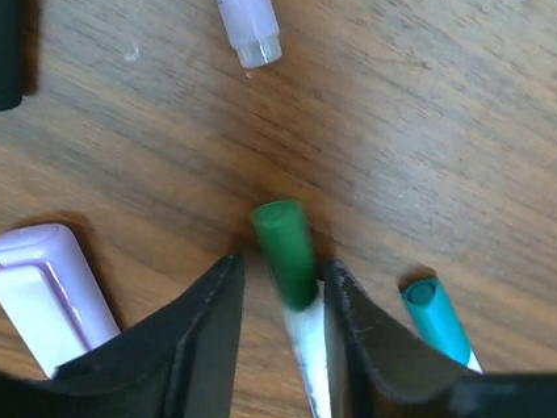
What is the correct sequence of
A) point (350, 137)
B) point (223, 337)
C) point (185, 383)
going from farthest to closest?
point (350, 137)
point (223, 337)
point (185, 383)

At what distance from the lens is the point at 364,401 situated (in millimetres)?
52

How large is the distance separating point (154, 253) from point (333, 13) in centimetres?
8.3

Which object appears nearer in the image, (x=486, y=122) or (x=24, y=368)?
(x=486, y=122)

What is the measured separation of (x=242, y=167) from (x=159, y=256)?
0.038 m

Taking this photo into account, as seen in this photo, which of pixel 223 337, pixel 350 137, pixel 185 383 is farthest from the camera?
pixel 350 137

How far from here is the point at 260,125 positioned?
0.131 meters

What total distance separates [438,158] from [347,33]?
0.042 m

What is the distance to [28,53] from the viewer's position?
0.124 m

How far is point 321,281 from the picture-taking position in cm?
15.2

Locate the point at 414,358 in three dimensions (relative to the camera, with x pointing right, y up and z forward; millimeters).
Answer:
(21, -23, 78)

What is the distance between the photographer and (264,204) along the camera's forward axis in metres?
0.142

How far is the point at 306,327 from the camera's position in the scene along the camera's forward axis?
15.3 cm

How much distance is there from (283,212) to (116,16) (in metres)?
0.062

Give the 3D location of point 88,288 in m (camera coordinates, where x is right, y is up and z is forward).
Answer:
(-0.052, -0.022, 0.145)

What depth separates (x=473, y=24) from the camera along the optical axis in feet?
0.385

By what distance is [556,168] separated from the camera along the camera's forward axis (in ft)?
0.444

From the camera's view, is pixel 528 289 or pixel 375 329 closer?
pixel 375 329

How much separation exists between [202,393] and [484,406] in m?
0.066

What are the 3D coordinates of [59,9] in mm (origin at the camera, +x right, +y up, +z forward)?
(-50, 46, 119)

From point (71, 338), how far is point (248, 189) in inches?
2.50

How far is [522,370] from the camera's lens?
0.172 meters

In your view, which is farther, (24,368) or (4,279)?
(24,368)
